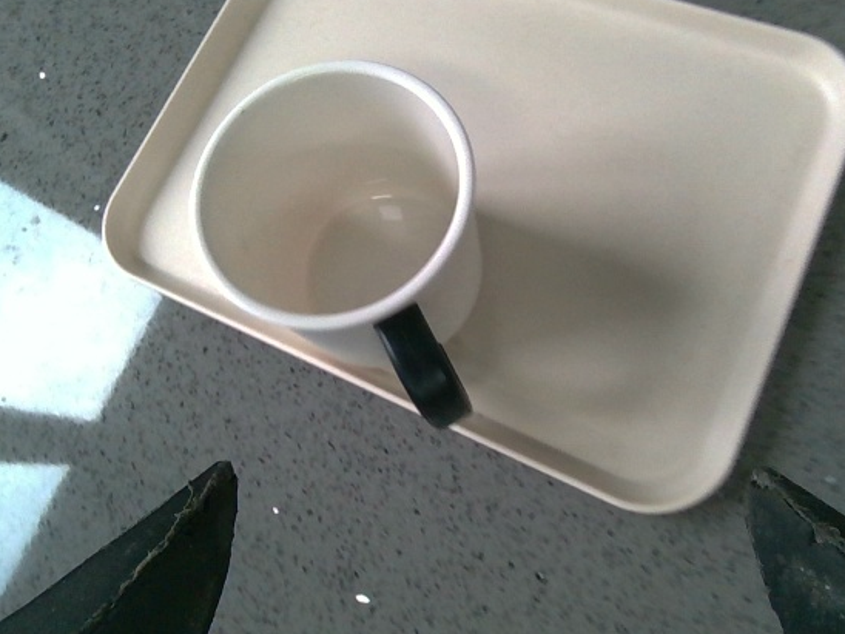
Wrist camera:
Prompt: hand lined up w/ the empty mug to within 3 centimeters? True or false?
Response: false

Prompt: How far does the hand have to reach forward to get level with the plate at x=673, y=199 (cm)?
Response: 19.3

Prompt: Determine the axial distance between the fingertips and the empty mug. Use cm.
Response: 19.8

Prompt: Left or right of the claw is the plate?
Response: right

